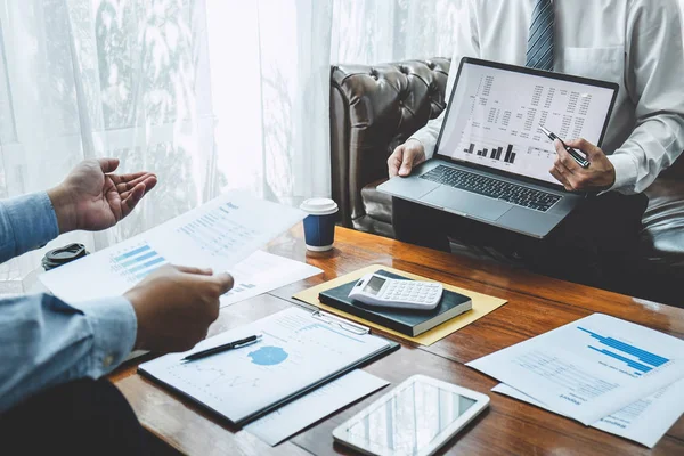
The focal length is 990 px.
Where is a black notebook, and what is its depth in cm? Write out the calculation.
Pixel: (397, 315)
Edges: (318, 299), (470, 309)
Size in pixels = sqrt((470 - 318)^2 + (309 - 299)^2) = 152 px
True size: about 21.2 cm
Depth = focal length * true size / size in pixels = 990 * 21.2 / 152 = 138.1 cm
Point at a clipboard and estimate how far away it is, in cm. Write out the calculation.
Pixel: (266, 392)
Edges: (140, 374), (396, 342)
Size in pixels = sqrt((396 - 140)^2 + (374 - 342)^2) = 258 px
True size: about 32.3 cm
Depth = focal length * true size / size in pixels = 990 * 32.3 / 258 = 123.9 cm
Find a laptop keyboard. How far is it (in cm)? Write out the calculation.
Pixel: (493, 188)
Edges: (426, 172), (554, 203)
Size in pixels = sqrt((554 - 426)^2 + (203 - 172)^2) = 132 px
True size: about 23.6 cm
Depth = focal length * true size / size in pixels = 990 * 23.6 / 132 = 177.0 cm
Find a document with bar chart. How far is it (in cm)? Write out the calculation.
Pixel: (188, 246)
Edges: (42, 281), (302, 217)
Size in pixels = sqrt((302 - 42)^2 + (281 - 217)^2) = 268 px
True size: about 37.1 cm
Depth = focal length * true size / size in pixels = 990 * 37.1 / 268 = 137.0 cm
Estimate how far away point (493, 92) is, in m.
1.834
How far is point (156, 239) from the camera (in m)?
1.392
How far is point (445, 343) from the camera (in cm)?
132.9
